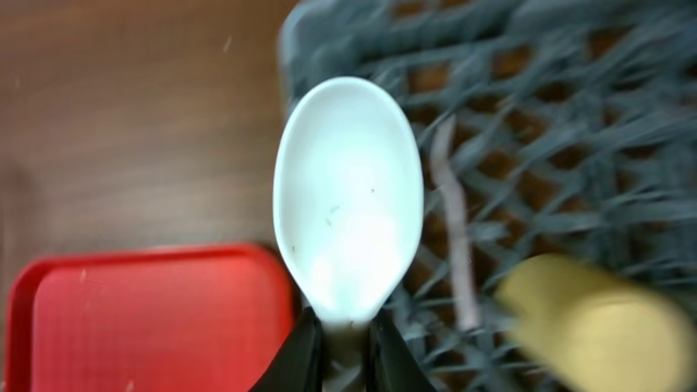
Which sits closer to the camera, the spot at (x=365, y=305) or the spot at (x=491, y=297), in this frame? The spot at (x=365, y=305).
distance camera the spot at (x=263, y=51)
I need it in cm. 34.4 cm.
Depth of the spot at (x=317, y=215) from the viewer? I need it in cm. 10.1 cm.
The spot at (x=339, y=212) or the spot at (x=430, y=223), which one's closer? The spot at (x=339, y=212).
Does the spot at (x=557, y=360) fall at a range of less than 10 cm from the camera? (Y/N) N.
